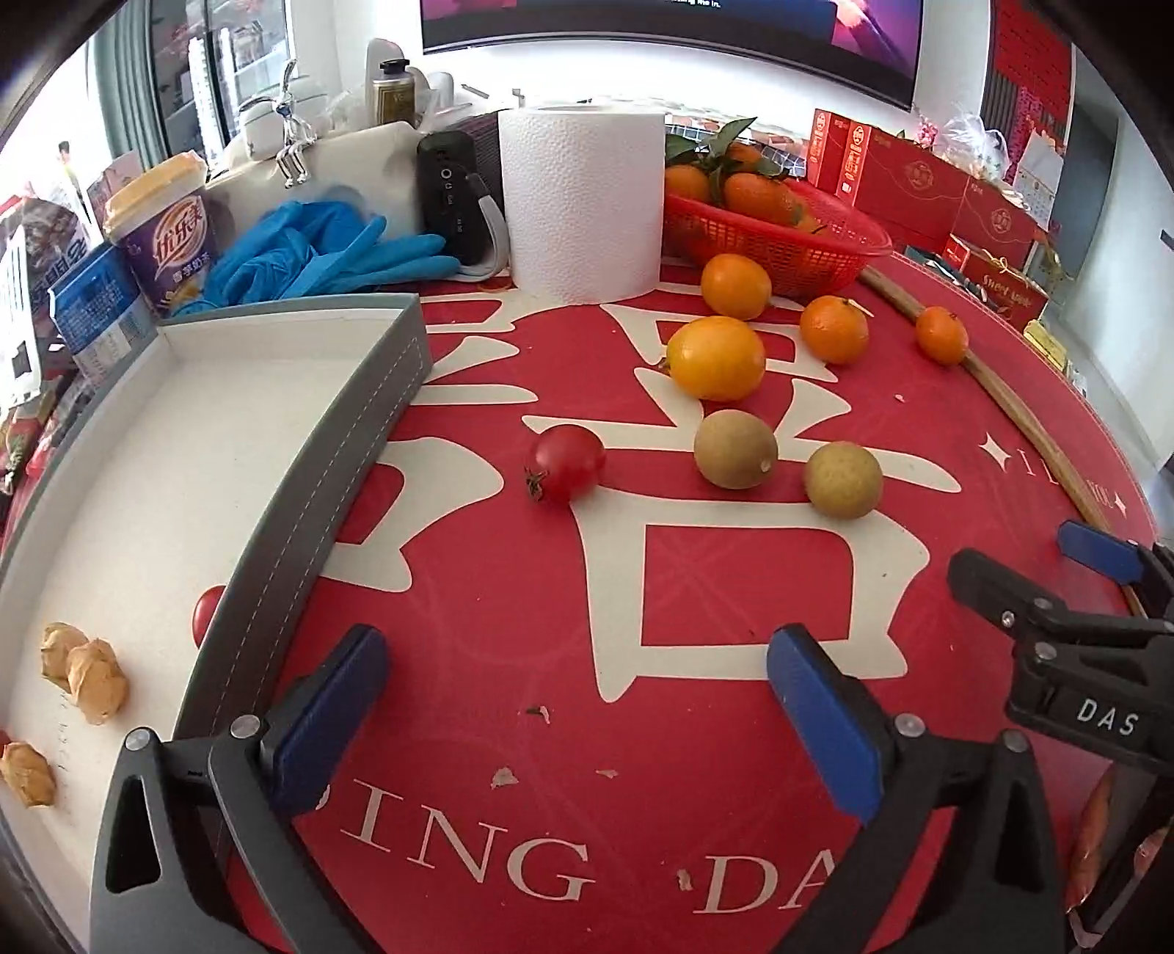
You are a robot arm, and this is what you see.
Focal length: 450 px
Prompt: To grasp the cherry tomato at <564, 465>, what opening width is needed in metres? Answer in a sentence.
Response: The estimated width of the cherry tomato at <564, 465> is 0.022 meters.

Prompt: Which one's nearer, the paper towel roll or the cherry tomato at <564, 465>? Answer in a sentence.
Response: The paper towel roll and the cherry tomato at <564, 465> differ in depth, and the closer of them is the cherry tomato.

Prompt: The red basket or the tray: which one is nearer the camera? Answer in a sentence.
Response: The nearer to the camera, of the red basket and the tray, is the tray.

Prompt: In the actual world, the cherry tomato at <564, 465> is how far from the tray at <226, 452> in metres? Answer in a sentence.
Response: The segment joining the cherry tomato at <564, 465> and the tray at <226, 452> has a length of 0.151 meters.

